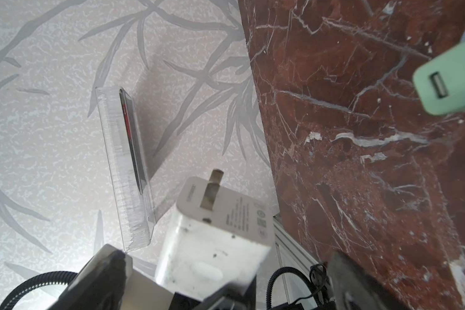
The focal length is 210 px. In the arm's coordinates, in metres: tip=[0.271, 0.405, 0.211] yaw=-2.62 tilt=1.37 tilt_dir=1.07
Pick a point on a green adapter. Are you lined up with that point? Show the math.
Green adapter: at (452, 85)
Going straight down, the gripper lands at: (255, 250)
Offset right in the image ≈ -0.038 m (as if seen from straight overhead; perspective puts the point's pixel right of the landing spot)
Offset up in the image ≈ 0.036 m
Image right, in the arm's axes = (cos(yaw), sin(yaw)) = (cos(-2.62), sin(-2.62)) = (-0.867, -0.498)
Image up, in the arm's axes = (-sin(yaw), cos(yaw)) = (0.498, -0.867)
Move = offset right · image right + offset up · image up = -0.038 · (-0.867, -0.498) + 0.036 · (0.498, -0.867) = (0.051, -0.012) m
New position = tip + move = (0.271, 0.405) + (0.051, -0.012) = (0.322, 0.393) m
Length of the move = √(0.051² + (-0.012)²) = 0.052 m
Lined up (within 0.02 m)? 0.052 ≥ 0.02, so no
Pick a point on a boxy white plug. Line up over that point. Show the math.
Boxy white plug: at (218, 243)
Going straight down, the gripper lands at: (255, 250)
Offset right in the image ≈ -0.007 m
Offset up in the image ≈ -0.005 m (as if seen from straight overhead; perspective puts the point's pixel above the landing spot)
Image right, in the arm's axes = (cos(yaw), sin(yaw)) = (cos(-2.62), sin(-2.62)) = (-0.867, -0.498)
Image up, in the arm's axes = (-sin(yaw), cos(yaw)) = (0.498, -0.867)
Move = offset right · image right + offset up · image up = -0.007 · (-0.867, -0.498) + (-0.005) · (0.498, -0.867) = (0.004, 0.008) m
New position = tip + move = (0.271, 0.405) + (0.004, 0.008) = (0.275, 0.413) m
Length of the move = √(0.004² + 0.008²) = 0.009 m
Lined up already (within 0.02 m)? 0.009 < 0.02, so yes
